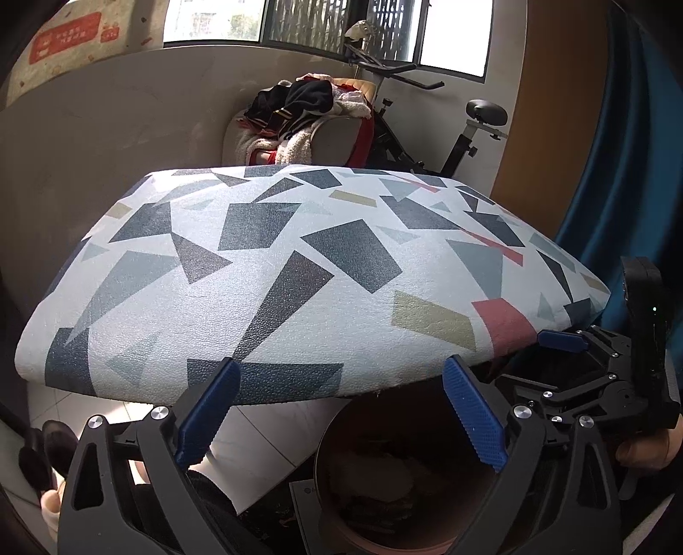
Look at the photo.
- The spot at pixel [163, 217] is how far from the camera? Measure in centimetres.
- 34.0cm
- For the spot at pixel [201, 88] and the worktop near [273, 295], how much farther from the camera is the first? Measure in centimetres.
- 58.6cm
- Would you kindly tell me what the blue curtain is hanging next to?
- The blue curtain is hanging next to a brown, wood-coloured panel.
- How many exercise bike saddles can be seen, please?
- Just one
- What is the distance between the spot at pixel [234, 123] and the worktop near [273, 295], measured point to point? Measure in centimetres.
- 115.3cm
- The spot at pixel [287, 443] and the spot at pixel [159, 425]: which is further from the camera?
- the spot at pixel [287, 443]
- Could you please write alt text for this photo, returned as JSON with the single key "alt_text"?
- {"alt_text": "Wide-angle view from a gripper facing a table covered with a pale, geometric-patterned cloth, with a window, a blue curtain and exercise equipment in the room."}
